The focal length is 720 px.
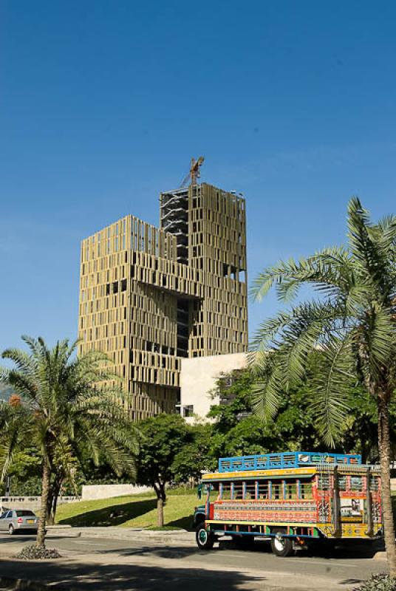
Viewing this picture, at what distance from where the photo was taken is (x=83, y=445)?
2673cm

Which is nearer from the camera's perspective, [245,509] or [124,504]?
[245,509]

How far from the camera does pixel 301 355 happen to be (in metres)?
15.8

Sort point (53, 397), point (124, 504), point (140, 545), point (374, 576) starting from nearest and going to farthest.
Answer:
point (374, 576)
point (53, 397)
point (140, 545)
point (124, 504)

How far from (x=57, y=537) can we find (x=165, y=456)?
7.62 metres

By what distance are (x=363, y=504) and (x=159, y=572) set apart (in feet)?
26.4

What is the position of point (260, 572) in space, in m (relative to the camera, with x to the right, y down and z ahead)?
(1.75, 7.74, 20.11)

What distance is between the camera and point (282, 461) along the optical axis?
26.1 m

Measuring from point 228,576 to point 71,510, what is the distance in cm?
4708

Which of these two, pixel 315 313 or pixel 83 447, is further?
pixel 83 447

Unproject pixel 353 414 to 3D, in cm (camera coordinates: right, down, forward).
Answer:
(745, 568, 3444)

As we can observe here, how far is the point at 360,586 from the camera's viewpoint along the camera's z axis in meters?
14.7

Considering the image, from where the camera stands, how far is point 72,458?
2591 centimetres

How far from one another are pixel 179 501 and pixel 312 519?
29658mm

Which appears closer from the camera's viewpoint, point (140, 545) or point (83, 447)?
point (83, 447)

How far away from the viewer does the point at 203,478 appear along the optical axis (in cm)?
3027

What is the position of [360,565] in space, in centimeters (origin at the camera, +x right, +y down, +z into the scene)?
(503, 833, 2217)

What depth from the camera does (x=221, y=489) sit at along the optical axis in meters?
29.1

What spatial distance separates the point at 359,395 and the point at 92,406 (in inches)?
557

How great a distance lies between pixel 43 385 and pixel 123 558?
6.61 m

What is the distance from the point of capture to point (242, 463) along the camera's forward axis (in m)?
28.5

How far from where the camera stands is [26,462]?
67.1m

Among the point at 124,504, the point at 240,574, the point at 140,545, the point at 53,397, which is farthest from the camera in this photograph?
the point at 124,504
